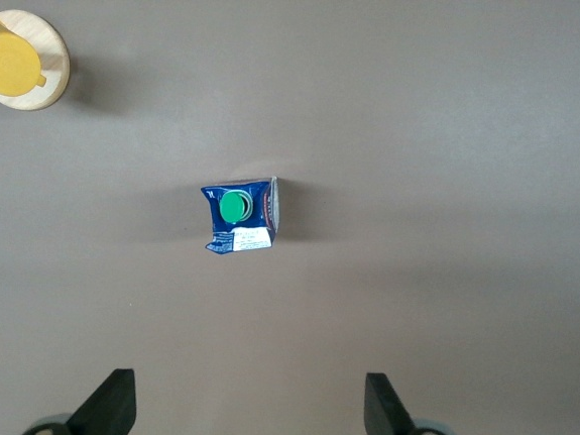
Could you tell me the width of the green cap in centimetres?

3.3 cm

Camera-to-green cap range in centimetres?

38.6 cm

